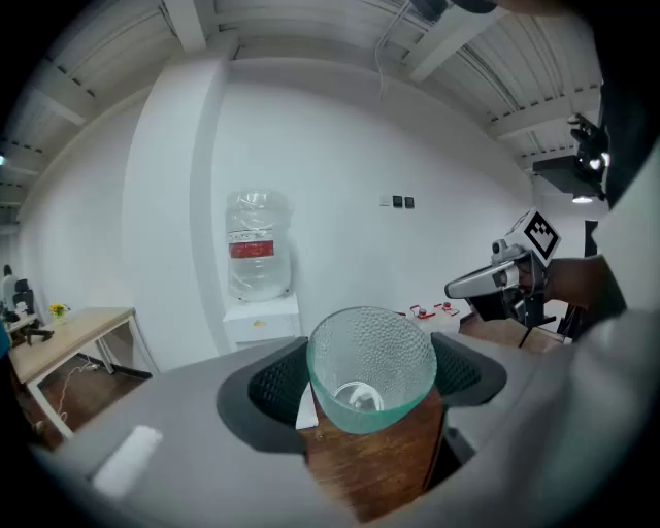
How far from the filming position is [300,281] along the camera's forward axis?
1005 millimetres

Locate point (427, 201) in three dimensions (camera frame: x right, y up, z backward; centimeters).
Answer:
(84.2, 53.6, -119.7)

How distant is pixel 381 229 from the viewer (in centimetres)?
110.9

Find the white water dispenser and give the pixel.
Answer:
(256, 322)

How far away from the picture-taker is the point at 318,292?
104.4 centimetres

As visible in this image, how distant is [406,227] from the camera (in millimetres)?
1167

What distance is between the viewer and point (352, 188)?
102.0cm

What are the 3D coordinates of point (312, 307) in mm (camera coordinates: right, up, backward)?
(-130, -315, -1045)

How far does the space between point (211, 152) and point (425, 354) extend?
132.4 cm

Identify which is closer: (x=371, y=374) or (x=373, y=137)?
(x=371, y=374)

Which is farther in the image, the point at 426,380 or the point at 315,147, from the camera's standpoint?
the point at 315,147

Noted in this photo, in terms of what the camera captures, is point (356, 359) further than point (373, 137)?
No

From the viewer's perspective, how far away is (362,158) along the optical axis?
1.014 m

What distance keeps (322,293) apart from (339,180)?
2.569ft

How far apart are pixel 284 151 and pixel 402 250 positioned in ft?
3.700

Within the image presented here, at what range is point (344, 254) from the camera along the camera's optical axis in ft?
3.476

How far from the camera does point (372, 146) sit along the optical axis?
1.022m

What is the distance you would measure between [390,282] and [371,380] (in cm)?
115.1
